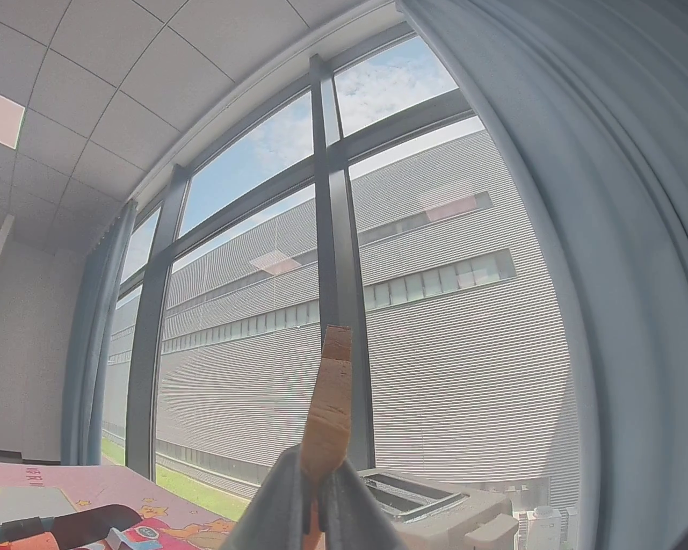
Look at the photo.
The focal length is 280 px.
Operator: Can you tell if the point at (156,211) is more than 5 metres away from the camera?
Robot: No.
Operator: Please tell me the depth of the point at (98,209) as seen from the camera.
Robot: 219.6 centimetres.
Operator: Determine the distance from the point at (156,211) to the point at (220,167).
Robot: 87.7 centimetres.
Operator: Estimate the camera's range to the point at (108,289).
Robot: 183.7 centimetres.
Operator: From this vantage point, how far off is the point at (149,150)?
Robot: 186.1 centimetres.
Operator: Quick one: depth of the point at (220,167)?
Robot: 180.5 centimetres.
